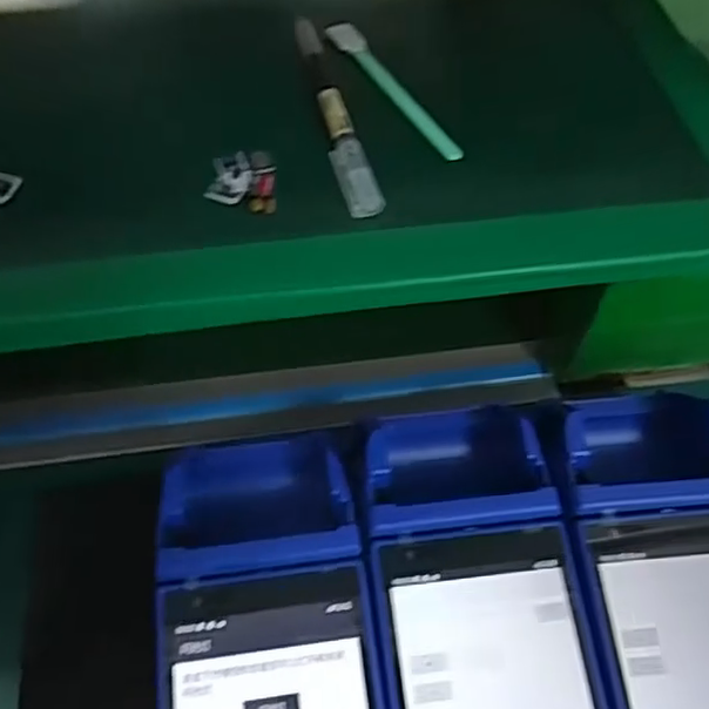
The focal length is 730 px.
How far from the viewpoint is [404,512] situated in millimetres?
293

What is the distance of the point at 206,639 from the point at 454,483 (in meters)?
0.14

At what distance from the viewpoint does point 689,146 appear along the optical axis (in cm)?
35.3

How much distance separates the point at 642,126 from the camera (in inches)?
14.56

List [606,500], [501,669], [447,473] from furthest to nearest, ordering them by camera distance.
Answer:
1. [447,473]
2. [606,500]
3. [501,669]

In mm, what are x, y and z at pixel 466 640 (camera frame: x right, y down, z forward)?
(43, 108, 276)

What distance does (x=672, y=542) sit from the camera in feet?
0.97

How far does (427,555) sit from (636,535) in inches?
3.39

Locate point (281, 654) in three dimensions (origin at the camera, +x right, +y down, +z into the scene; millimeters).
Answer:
(-27, 112, 272)

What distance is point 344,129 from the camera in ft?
1.11

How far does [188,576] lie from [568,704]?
0.15m

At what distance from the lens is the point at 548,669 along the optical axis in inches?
10.80

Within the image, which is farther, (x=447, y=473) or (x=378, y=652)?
(x=447, y=473)

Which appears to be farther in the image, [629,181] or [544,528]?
[629,181]

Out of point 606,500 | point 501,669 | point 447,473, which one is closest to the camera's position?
point 501,669

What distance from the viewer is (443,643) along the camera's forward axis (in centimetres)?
27.5

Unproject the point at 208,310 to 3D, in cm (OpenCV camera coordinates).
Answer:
(-6.6, -2.0, 32.7)

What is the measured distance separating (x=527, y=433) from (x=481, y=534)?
0.05 metres

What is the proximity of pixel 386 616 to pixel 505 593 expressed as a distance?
4.8 cm

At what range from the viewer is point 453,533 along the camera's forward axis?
0.29m

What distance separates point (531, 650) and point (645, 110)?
10.48 inches

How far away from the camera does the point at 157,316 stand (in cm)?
32.3
